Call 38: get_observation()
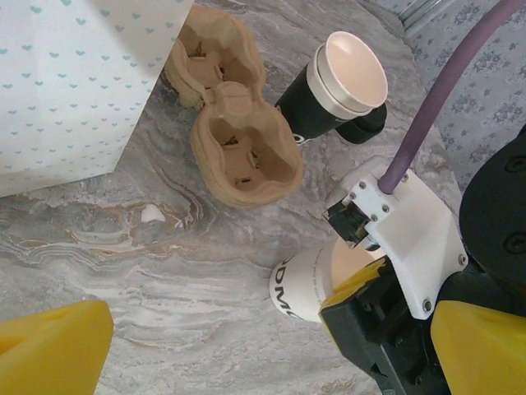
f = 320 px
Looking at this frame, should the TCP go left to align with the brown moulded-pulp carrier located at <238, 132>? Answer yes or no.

yes

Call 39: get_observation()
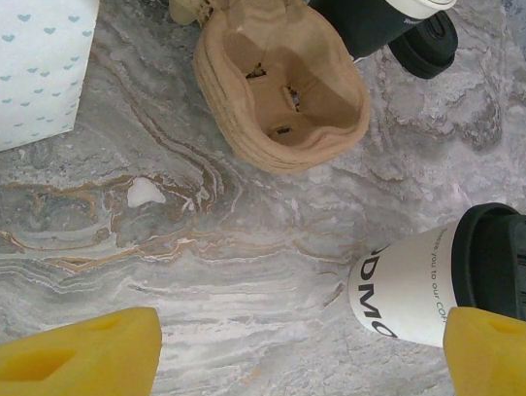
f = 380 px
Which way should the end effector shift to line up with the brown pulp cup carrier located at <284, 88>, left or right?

Pretty sure it's left.

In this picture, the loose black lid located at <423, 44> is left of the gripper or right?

My answer: right.

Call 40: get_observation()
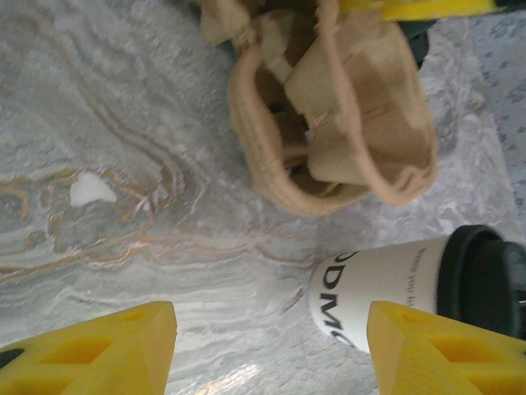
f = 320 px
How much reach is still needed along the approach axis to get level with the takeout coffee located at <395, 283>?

Still 6.9 centimetres.

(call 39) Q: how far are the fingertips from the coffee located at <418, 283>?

Close to 14.6 centimetres.

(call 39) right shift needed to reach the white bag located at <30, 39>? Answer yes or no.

no

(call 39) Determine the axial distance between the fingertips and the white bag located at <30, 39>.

About 6.6 centimetres.

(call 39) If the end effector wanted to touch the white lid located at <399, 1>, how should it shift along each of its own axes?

Move 6.4 centimetres to the right, 7.3 centimetres up and 21.0 centimetres forward.

